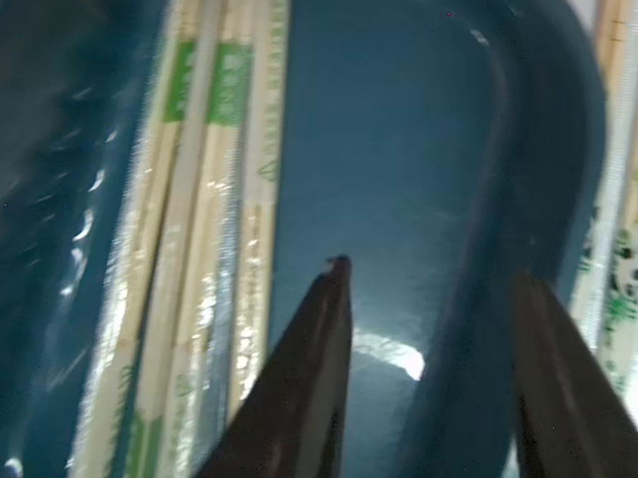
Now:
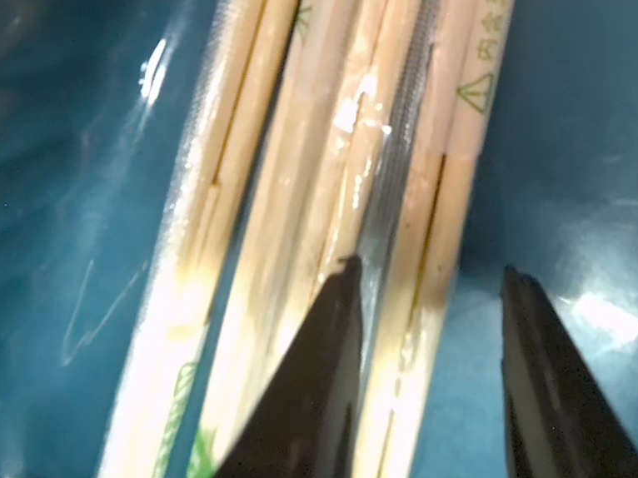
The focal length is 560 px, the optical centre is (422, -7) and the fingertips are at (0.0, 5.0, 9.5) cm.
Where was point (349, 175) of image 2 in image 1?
[211, 216]
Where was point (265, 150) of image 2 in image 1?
[165, 221]
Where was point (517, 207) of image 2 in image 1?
[298, 226]
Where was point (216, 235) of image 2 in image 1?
[143, 274]
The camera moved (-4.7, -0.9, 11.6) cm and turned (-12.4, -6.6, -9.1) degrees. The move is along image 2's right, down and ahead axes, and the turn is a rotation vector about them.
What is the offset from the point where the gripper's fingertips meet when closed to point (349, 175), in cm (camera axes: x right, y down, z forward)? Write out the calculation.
In image 1: (211, 216)
Lens distortion: small, but non-square pixels can throw off triangulation
Estimated depth ≈ 9.7 cm
Right of the camera ≈ -1.3 cm
Down from the camera ≈ 3.0 cm
From the fingertips = (right, down, depth) - fingertips = (-1.3, 3.0, 9.7) - (0.0, 5.0, 9.5) = (-1.3, -2.0, 0.2) cm
Would closing now pinch that exact spot? no
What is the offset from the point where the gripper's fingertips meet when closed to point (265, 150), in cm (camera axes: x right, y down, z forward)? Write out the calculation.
In image 1: (165, 221)
Lens distortion: small, but non-square pixels can throw off triangulation
Estimated depth ≈ 9.9 cm
Right of the camera ≈ -2.8 cm
Down from the camera ≈ 2.6 cm
From the fingertips = (right, down, depth) - fingertips = (-2.8, 2.6, 9.9) - (0.0, 5.0, 9.5) = (-2.8, -2.4, 0.4) cm
Would closing now pinch that exact spot? no
